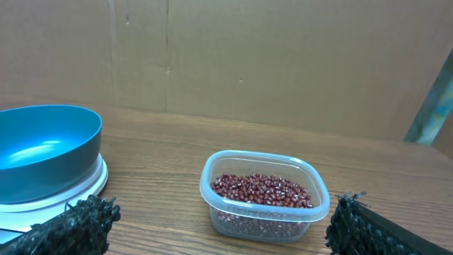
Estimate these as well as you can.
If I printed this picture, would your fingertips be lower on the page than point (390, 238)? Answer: no
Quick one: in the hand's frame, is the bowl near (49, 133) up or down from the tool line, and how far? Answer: down: 3.5 in
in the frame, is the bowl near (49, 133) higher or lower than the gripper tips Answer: higher
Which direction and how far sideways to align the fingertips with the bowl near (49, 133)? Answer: left: 10.9 in
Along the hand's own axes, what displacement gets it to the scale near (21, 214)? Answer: left: 9.2 in / down: 5.1 in / forward: 4.8 in
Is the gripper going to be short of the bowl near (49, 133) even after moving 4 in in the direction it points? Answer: yes
